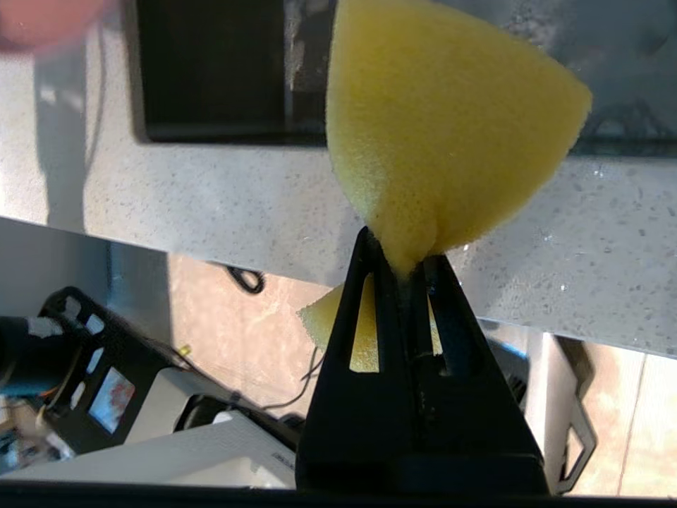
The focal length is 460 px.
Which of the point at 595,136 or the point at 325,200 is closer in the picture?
the point at 325,200

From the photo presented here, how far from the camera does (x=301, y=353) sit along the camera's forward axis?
1.538 m

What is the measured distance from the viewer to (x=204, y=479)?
353 millimetres

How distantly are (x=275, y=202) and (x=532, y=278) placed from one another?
0.193 metres

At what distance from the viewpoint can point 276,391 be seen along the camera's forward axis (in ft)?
5.367

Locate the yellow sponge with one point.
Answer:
(443,120)

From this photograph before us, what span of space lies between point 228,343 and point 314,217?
4.943 ft

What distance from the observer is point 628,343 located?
0.238 meters

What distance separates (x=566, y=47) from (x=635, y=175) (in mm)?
222

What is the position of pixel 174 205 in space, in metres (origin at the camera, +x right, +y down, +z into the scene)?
(-0.149, -0.044, 0.418)

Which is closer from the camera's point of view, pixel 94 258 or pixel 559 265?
pixel 559 265

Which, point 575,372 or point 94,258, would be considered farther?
point 94,258

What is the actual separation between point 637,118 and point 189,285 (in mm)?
1681

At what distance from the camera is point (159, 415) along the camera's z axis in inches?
18.86

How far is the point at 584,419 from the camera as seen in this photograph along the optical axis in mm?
855

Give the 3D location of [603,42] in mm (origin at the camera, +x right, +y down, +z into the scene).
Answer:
(222, -177, 370)

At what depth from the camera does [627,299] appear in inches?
9.24

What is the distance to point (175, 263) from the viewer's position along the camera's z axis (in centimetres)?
182.3
